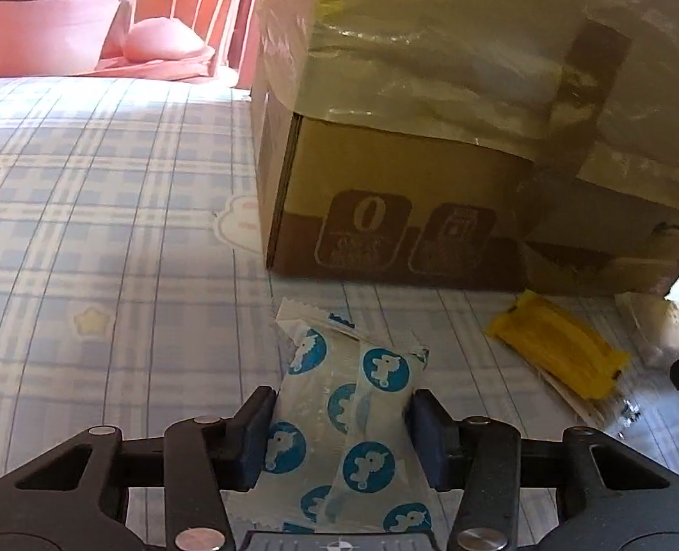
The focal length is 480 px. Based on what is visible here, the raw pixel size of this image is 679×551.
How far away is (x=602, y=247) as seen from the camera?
0.237m

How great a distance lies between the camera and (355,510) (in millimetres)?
116

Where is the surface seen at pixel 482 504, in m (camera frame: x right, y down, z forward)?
(0.023, 0.036, 0.067)

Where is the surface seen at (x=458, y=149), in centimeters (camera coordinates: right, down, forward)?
(4.8, -5.0, 18.2)

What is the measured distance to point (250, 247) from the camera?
23.5cm

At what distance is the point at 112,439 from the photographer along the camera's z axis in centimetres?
8.5

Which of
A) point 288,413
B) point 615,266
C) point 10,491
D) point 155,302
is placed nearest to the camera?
point 10,491

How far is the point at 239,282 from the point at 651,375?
0.239m

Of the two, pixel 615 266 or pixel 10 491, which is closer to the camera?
pixel 10 491

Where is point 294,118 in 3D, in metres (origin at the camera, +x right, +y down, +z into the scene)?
(-0.016, -0.056, 0.164)

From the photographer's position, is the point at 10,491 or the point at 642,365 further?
the point at 642,365

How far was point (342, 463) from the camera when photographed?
4.66 inches

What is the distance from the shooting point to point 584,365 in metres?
0.209

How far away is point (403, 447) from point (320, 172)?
0.355ft

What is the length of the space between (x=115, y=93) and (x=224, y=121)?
0.327ft

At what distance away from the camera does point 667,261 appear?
10.38 inches

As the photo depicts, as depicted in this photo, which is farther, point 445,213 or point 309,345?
point 445,213

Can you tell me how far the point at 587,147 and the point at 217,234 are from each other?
0.602 feet

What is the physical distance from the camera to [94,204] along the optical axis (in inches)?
9.02

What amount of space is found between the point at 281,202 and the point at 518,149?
101 millimetres

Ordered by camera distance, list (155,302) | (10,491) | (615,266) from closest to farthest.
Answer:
(10,491)
(155,302)
(615,266)

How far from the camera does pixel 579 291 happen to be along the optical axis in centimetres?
26.5

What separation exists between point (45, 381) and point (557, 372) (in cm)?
22.6
